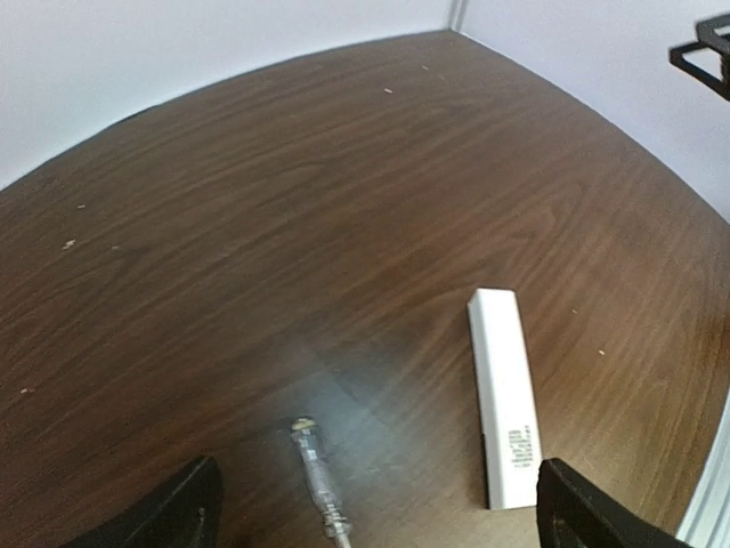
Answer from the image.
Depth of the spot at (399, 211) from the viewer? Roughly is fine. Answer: 13 inches.
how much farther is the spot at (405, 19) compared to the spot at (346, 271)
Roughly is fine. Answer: 13 inches.
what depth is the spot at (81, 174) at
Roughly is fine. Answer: 13 inches.
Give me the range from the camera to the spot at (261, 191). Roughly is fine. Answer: 13 inches.
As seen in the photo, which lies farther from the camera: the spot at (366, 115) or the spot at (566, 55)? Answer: The spot at (566, 55).
